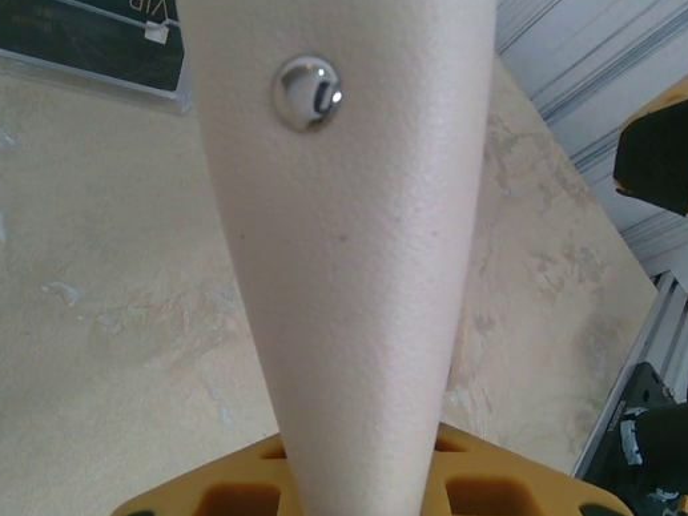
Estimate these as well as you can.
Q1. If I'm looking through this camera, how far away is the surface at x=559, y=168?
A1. 57.7 centimetres

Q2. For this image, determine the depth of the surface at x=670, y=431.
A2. 37.3 centimetres

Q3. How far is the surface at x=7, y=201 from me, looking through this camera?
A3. 22.5 centimetres

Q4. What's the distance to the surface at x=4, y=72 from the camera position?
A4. 24.9 centimetres

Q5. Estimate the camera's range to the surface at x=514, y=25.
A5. 65.7 centimetres

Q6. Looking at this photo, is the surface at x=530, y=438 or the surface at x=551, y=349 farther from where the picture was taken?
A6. the surface at x=551, y=349

